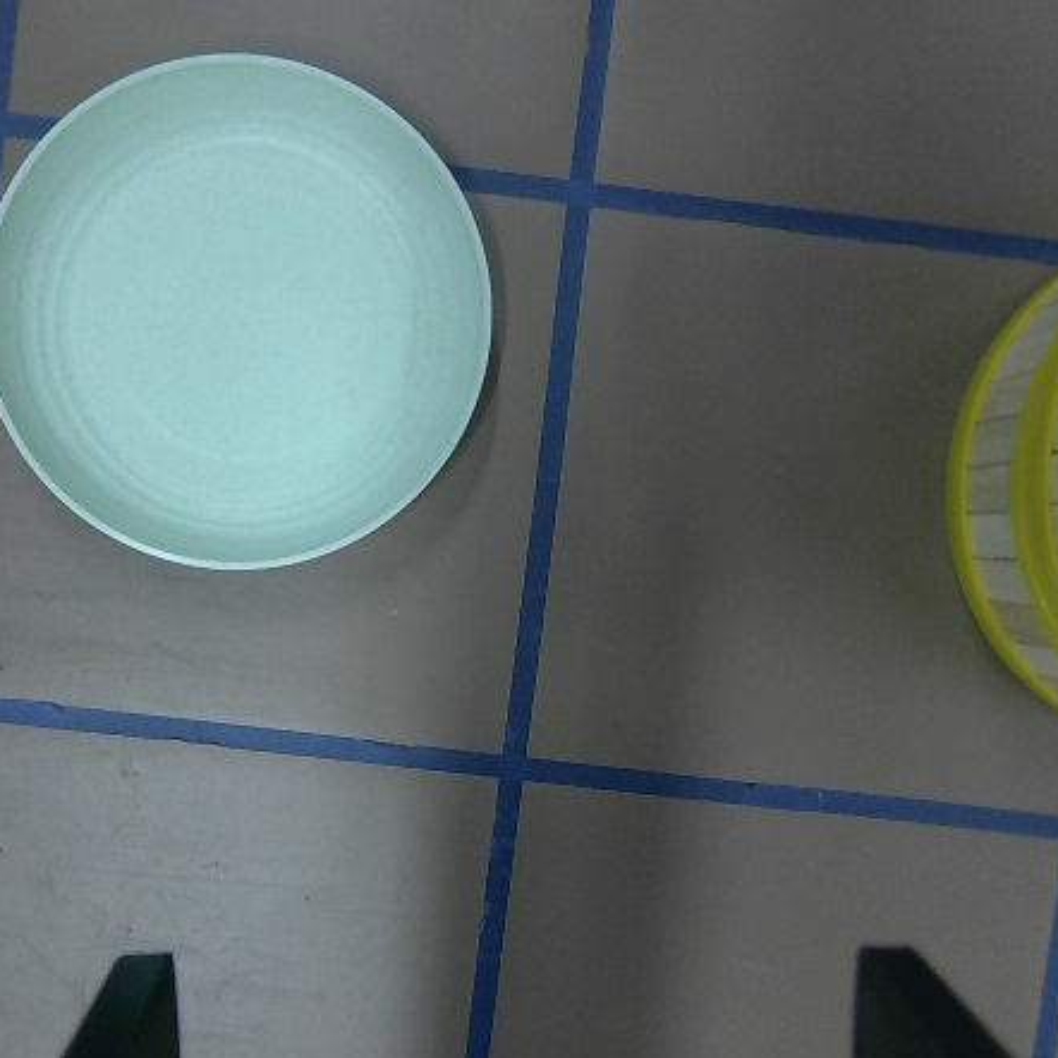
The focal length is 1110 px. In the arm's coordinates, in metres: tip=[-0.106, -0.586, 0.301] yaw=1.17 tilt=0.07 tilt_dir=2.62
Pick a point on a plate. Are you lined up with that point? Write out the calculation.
Plate: at (238, 281)
Where the gripper would land: (447, 692)
Error right in the image ≈ -0.083 m
Error up in the image ≈ 0.171 m
Image right, in the arm's axes = (cos(yaw), sin(yaw)) = (cos(1.17), sin(1.17)) = (0.390, 0.921)
Image up, in the arm's axes = (-sin(yaw), cos(yaw)) = (-0.921, 0.390)
Move = error right × image right + error up × image up = -0.083 × (0.390, 0.921) + 0.171 × (-0.921, 0.390) = (-0.190, -0.010) m
Goal = tip + move = (-0.106, -0.586) + (-0.190, -0.010) = (-0.296, -0.596) m
Distance to move = √((-0.190)² + (-0.010)²) = 0.190 m
Lined up (within 0.02 m)? 0.190 ≥ 0.02, so no
